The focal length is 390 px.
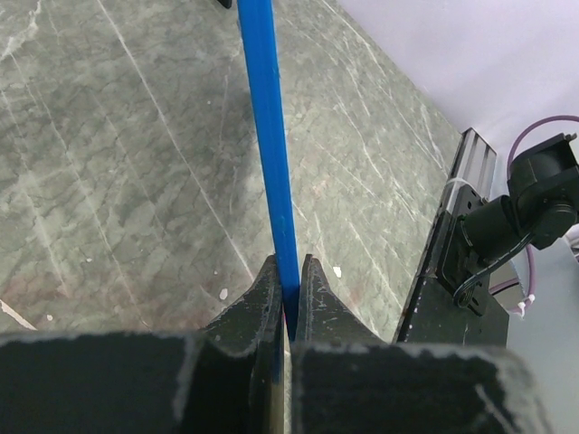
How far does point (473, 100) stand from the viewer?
64.1cm

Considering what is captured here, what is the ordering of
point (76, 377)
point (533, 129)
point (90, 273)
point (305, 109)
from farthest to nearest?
point (533, 129)
point (305, 109)
point (90, 273)
point (76, 377)

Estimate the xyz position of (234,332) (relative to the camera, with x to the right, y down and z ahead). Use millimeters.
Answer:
(-11, 23, 79)

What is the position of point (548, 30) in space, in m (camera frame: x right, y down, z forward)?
(0.376, -0.272, 0.539)

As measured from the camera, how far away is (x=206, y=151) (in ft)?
1.030

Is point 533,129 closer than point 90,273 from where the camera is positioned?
No

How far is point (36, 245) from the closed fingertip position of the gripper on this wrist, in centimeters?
15.5

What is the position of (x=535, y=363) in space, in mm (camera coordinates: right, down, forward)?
(278, 165, 419)

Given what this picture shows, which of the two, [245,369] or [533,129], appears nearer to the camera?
[245,369]

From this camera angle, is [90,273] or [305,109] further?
[305,109]

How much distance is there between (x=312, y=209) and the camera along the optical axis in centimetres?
34.8

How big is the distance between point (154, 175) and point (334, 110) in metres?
0.244

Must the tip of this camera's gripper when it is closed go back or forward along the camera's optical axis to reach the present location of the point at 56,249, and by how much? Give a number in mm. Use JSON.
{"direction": "forward", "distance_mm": 72}

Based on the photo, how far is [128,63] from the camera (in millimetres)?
314

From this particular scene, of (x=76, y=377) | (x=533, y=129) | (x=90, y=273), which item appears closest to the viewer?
(x=76, y=377)

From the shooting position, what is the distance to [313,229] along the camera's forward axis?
33.6 cm

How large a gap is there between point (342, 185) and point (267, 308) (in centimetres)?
30.6

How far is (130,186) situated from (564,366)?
0.522m

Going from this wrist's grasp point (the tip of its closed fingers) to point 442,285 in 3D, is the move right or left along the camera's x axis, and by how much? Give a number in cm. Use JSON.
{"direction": "right", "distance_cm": 15.5}

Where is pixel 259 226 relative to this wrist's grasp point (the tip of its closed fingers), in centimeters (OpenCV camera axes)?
(-2.7, -1.1, 15.6)

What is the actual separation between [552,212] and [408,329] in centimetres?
17.6

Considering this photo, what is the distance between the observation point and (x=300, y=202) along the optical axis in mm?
344

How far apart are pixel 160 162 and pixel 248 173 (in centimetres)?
7.2

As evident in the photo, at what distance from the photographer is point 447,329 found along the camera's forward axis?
364 mm

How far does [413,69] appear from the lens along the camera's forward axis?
2.100 feet

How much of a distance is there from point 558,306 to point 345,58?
459 millimetres

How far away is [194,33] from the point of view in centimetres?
37.7
